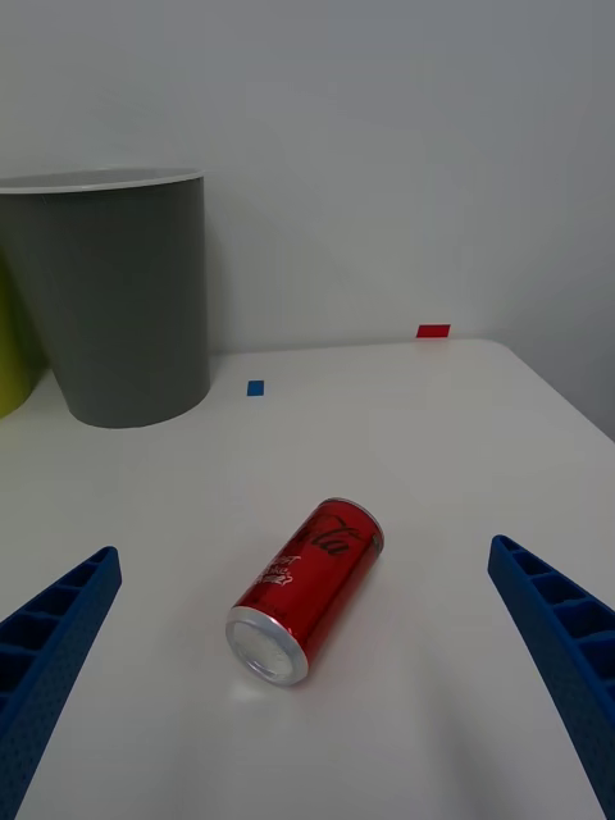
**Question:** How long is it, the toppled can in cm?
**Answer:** 11.5

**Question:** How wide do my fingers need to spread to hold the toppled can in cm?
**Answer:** 4.7

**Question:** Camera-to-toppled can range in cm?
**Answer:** 27.3

